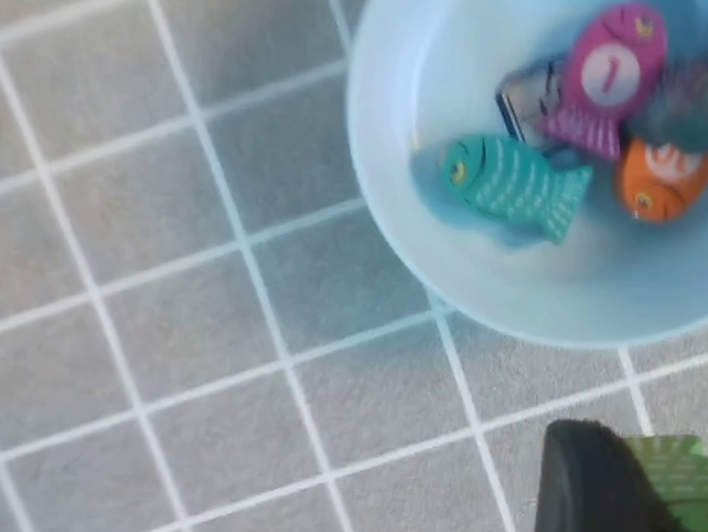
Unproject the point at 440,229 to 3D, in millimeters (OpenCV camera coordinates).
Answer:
(24, -10, 255)

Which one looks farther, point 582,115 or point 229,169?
point 229,169

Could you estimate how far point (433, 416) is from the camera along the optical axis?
0.27 metres

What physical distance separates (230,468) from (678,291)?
0.449ft

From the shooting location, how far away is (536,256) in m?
0.26

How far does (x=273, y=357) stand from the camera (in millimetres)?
271

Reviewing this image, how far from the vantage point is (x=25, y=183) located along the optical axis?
26.9 centimetres

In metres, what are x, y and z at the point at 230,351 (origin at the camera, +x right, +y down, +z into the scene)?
(-0.036, 0.025, 0.271)

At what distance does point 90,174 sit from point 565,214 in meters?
0.13

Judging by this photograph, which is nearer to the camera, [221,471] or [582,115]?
[582,115]

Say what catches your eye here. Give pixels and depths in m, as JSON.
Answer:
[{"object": "pale blue bowl", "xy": [399, 183], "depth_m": 0.245}]

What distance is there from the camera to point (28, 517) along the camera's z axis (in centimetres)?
28.1

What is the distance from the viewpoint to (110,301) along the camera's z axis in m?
0.27

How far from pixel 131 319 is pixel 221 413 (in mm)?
38

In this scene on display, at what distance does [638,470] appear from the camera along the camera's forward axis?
3.77 inches

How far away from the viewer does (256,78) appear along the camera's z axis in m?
0.26

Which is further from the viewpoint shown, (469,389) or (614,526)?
(469,389)

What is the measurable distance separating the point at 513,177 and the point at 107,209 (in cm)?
11.6
